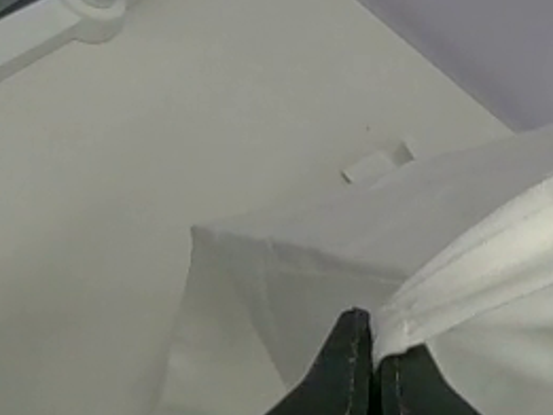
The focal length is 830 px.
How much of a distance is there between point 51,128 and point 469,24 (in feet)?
1.688

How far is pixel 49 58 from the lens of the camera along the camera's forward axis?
0.631m

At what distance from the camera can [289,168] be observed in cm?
69.3

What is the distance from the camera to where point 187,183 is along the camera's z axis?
0.625 metres

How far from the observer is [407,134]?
81.7 cm

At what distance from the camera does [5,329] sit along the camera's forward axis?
0.488m

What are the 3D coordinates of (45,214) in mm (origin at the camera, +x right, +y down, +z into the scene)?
(-144, 5, 547)

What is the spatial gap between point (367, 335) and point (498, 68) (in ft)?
2.805

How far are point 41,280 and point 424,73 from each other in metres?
0.532

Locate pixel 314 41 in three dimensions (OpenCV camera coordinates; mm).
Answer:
(40, -165, 828)

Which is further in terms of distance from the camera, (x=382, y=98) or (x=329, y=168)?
(x=382, y=98)

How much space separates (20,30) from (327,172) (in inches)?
10.41

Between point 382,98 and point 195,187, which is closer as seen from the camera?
point 195,187

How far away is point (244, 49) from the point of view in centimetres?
76.0

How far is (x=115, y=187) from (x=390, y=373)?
49.4cm

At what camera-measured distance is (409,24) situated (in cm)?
94.6

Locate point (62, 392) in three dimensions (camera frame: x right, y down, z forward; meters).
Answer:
(-0.119, 0.105, 0.481)

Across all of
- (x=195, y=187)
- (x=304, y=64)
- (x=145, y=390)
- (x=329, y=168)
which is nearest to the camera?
(x=145, y=390)

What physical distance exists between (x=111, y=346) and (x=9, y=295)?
65 millimetres

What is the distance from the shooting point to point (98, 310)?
52.4 cm

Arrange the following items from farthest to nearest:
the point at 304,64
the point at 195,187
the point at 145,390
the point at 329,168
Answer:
the point at 304,64 → the point at 329,168 → the point at 195,187 → the point at 145,390

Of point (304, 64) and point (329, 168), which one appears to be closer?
point (329, 168)

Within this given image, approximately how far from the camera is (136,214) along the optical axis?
58.4cm
